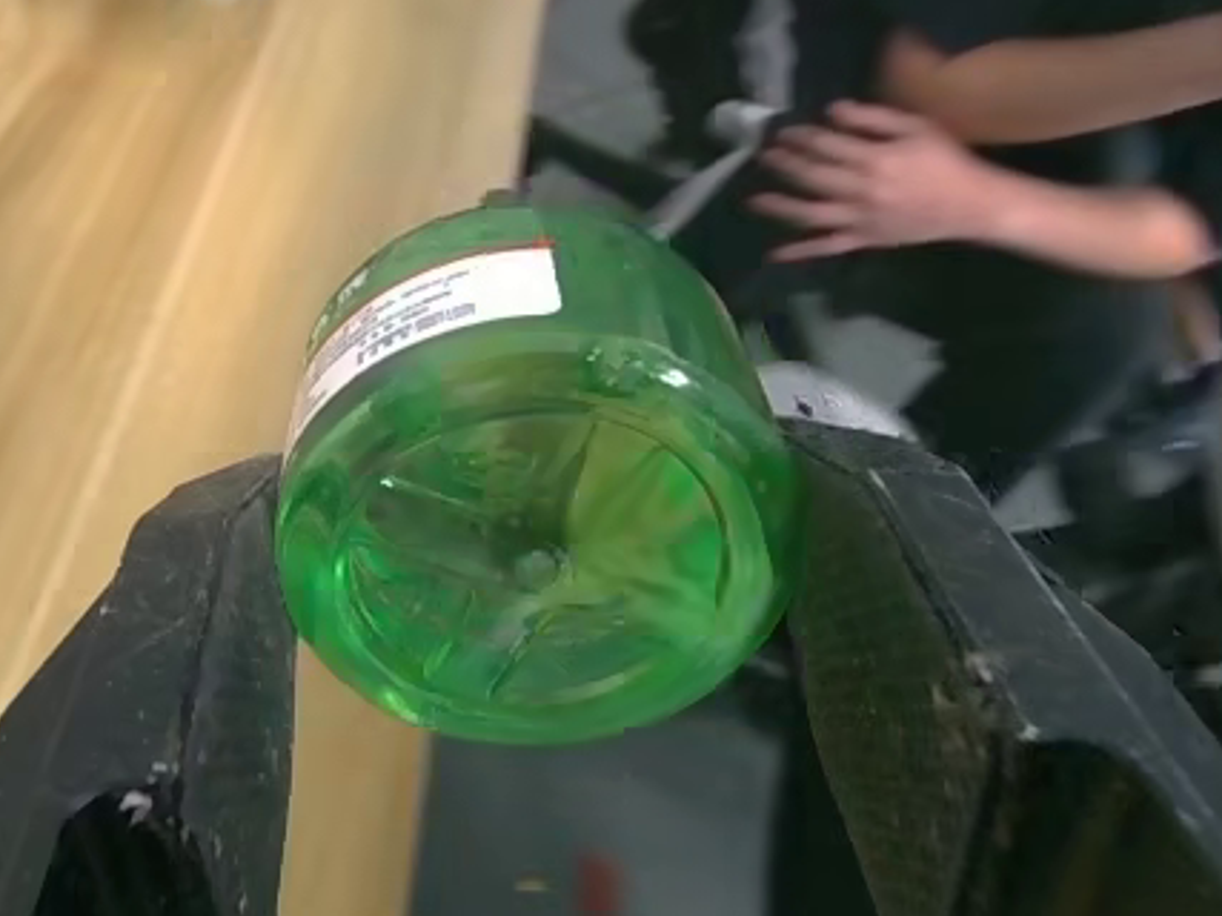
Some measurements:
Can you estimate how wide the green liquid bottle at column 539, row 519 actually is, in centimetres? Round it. About 4 cm.
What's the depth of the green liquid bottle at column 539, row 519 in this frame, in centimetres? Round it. About 9 cm.
